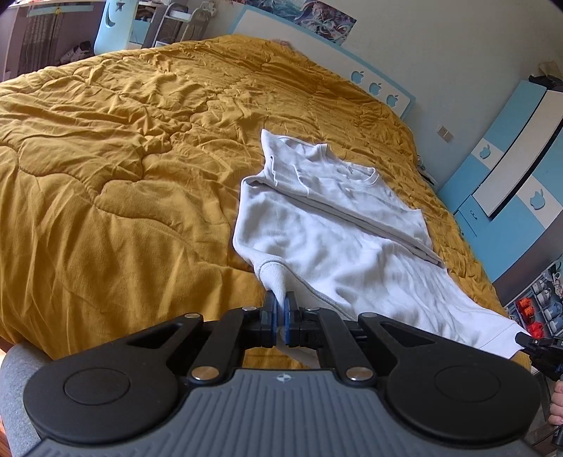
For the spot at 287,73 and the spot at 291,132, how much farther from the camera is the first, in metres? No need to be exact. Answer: 0.72 metres.
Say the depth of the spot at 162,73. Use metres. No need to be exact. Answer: 0.58 metres.
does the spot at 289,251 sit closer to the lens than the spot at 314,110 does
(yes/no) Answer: Yes.
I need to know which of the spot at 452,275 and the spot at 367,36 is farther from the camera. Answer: The spot at 367,36.
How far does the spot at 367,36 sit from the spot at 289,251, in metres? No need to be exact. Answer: 2.08 metres.
